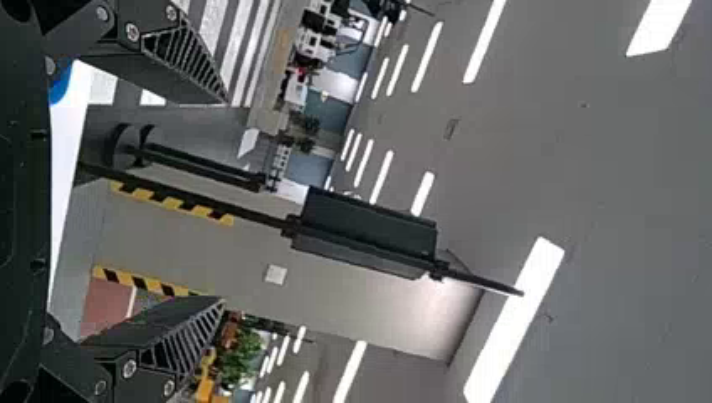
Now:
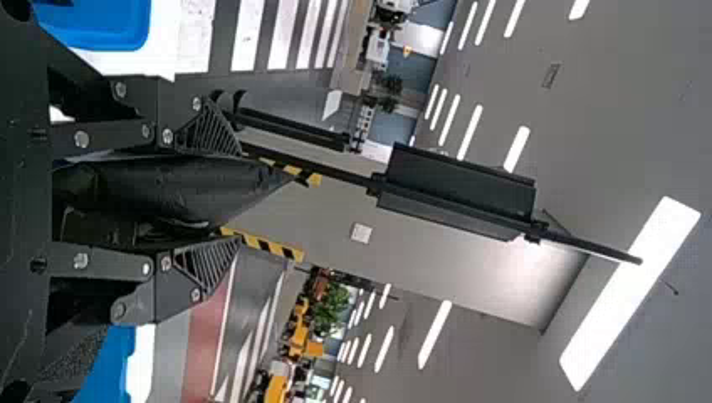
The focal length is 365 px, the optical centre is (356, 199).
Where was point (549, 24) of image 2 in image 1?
[449, 85]
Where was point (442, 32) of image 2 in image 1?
[357, 81]
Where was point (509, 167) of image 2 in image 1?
[416, 210]
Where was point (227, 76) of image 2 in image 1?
[135, 110]
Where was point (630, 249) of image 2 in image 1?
[515, 283]
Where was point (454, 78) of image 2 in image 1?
[368, 124]
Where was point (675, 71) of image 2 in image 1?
[541, 134]
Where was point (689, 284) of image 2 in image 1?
[560, 312]
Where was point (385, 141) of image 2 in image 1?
[301, 181]
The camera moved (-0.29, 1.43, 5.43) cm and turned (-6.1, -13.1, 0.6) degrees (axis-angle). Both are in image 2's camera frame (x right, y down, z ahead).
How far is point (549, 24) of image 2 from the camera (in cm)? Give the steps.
Match in image 1: (449, 85)
Lens distortion: small
With the camera's turn undone = (449, 85) rotated by (6.1, 13.1, -0.6) degrees = (550, 26)
Disparity in y = 26 - 24 = 2 px, too small to triangulate
Depth by eye ≈ 404.8 cm
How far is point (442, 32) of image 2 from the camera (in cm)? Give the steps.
Match in image 1: (357, 81)
Lens distortion: small
With the camera's turn undone = (357, 81) rotated by (6.1, 13.1, -0.6) degrees = (442, 32)
Disparity in x = 442 - 442 = 0 px, too small to triangulate
Depth by eye ≈ 853.6 cm
